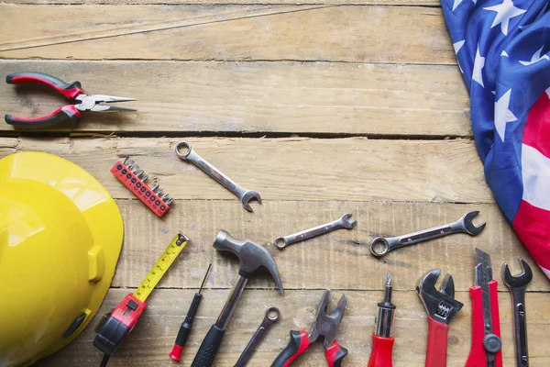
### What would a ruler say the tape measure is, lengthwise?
17.4 centimetres.

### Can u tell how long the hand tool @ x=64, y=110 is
16.8 centimetres.

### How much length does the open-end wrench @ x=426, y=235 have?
15.2 centimetres.

